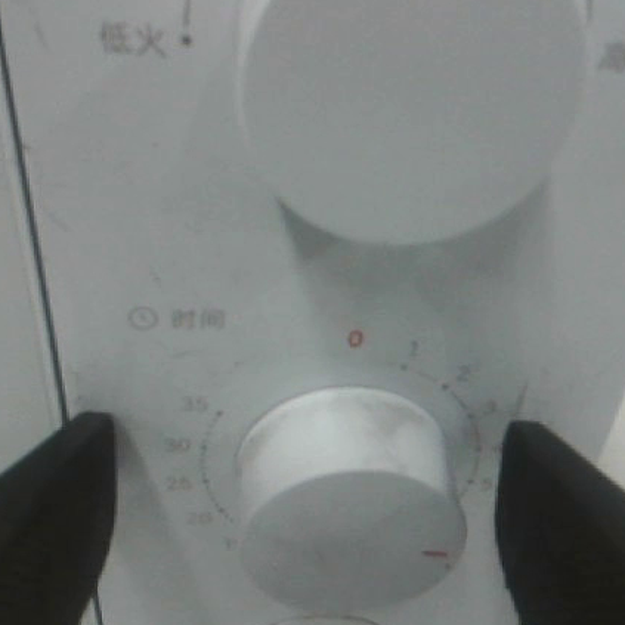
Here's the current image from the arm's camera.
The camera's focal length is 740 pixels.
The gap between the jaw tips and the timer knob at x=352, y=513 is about 1cm.
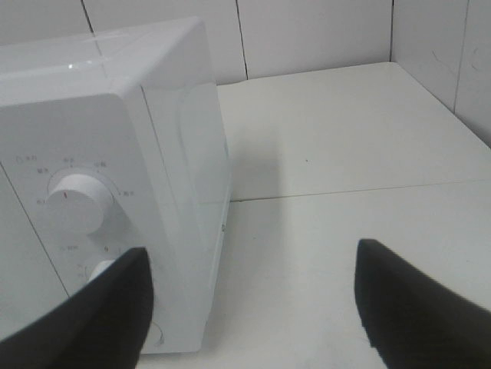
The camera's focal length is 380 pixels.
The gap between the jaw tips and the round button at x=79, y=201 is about 16cm.
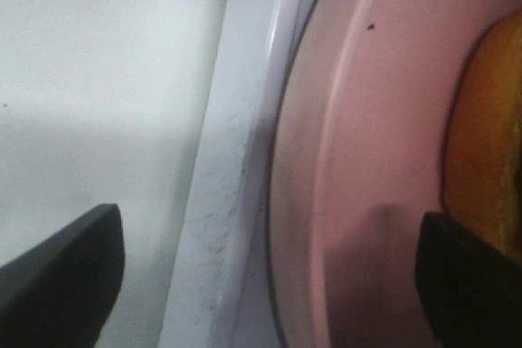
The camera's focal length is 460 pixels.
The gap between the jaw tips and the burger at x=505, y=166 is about 7cm.
